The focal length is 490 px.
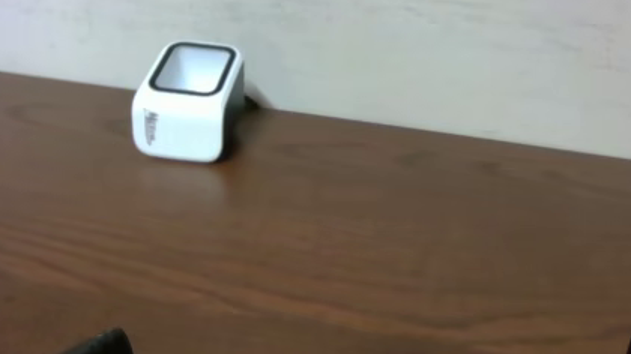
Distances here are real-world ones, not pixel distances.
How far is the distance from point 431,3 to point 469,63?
0.266ft

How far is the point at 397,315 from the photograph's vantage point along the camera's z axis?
32.9cm

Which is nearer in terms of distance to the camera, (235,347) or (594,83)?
(235,347)

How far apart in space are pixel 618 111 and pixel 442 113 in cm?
20.9

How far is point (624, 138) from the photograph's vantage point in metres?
0.558

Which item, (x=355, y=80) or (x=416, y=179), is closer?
(x=416, y=179)

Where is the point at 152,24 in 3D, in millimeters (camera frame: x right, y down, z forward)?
(-192, -182, 616)

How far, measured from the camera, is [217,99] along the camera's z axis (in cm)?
48.0

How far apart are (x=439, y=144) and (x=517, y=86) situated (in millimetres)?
115

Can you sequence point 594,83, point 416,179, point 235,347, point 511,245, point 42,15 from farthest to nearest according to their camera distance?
point 42,15, point 594,83, point 416,179, point 511,245, point 235,347

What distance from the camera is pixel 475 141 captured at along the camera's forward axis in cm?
58.5

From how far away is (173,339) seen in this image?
12.11 inches

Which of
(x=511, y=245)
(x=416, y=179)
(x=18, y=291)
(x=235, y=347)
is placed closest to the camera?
(x=235, y=347)

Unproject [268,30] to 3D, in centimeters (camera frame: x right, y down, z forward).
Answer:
(-5.3, -17.1, 58.8)

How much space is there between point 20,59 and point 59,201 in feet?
1.110

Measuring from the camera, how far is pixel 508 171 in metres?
0.519

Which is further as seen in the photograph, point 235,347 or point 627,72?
point 627,72

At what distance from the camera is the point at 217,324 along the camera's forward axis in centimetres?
31.8

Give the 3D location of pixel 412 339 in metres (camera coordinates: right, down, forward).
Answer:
(0.064, 0.107, 0.310)

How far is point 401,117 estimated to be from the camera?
0.604m

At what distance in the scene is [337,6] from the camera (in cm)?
55.9

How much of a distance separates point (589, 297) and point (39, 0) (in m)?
0.679

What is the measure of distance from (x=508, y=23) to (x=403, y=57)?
12.3 cm
